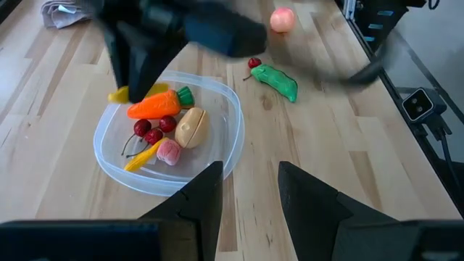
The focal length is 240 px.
- Which direction, right or left, would you tug the tupperware to get it farther from the middle of the image?
1) left 2) right
- 1)
- Would taping a card over the right half of the image leave the tupperware mostly uncovered?
1) yes 2) no
- 1)
